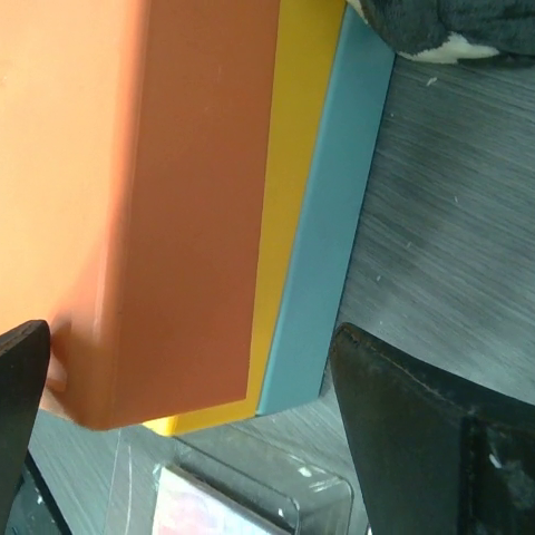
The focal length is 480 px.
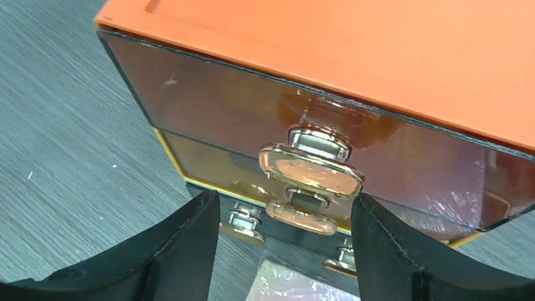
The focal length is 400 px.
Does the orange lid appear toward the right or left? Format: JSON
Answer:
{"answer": "right"}
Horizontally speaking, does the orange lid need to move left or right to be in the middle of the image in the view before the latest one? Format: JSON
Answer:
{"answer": "right"}
